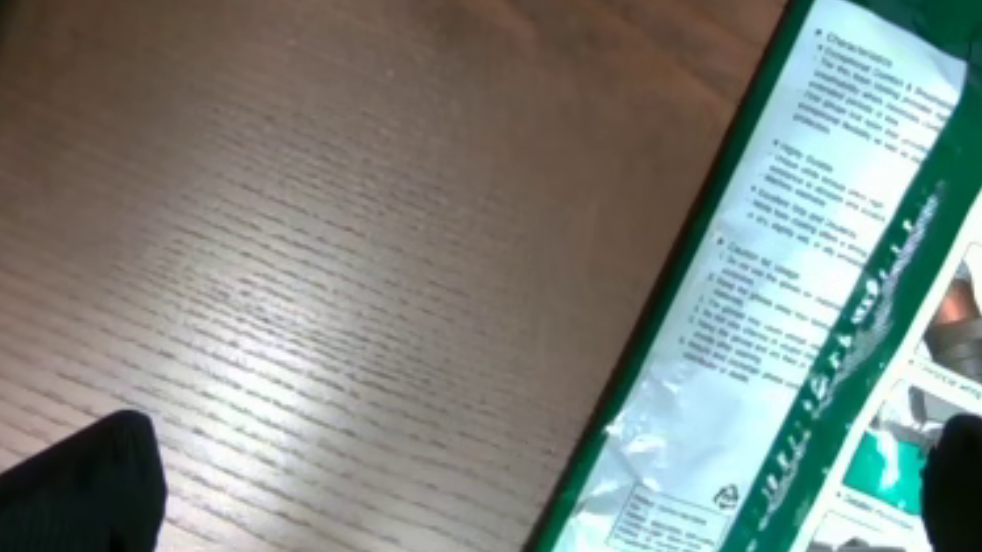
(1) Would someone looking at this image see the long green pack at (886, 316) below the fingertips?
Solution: No.
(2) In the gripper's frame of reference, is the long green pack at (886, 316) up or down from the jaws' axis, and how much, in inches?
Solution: Go 3.3 in down.
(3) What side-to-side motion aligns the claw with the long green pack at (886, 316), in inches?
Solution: 4.2 in right or so.
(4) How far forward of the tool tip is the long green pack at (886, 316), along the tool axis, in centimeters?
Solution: About 14.0 cm.
